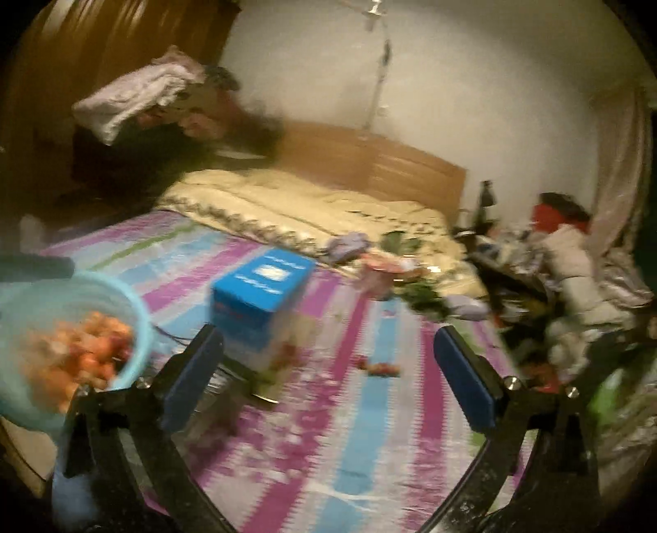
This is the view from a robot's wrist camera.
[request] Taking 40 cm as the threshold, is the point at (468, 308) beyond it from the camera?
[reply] yes
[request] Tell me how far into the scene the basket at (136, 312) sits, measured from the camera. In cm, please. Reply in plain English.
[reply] About 31.1 cm.
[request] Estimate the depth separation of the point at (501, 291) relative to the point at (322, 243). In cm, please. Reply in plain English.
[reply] About 29.9 cm further away.
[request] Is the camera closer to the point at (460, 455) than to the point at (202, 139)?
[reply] yes
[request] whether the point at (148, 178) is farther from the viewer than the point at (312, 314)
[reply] yes
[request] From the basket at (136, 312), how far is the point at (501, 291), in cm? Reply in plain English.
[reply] I get 154.9 cm.
